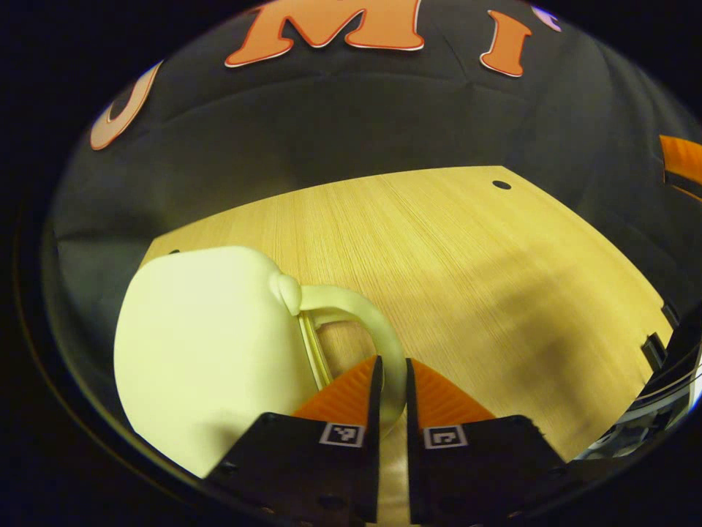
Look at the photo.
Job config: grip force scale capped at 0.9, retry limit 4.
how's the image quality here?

Usable but a bit soft, with strong fisheye distortion and dark corners.

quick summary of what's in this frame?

Fisheye wrist view of a gripper at the curved handle of a pale yellowish object on a wood-grain tabletop, with black fabric and big orange letters behind.

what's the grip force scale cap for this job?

0.9

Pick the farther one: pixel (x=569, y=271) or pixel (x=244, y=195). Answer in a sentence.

Pixel (x=244, y=195) lies farther out.

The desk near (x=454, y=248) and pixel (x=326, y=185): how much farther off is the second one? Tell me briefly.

About 20.4 cm further away.

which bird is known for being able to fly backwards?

Hummingbird

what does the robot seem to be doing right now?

Probably grasping a handle

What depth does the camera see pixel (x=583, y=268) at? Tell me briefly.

28.7 cm.

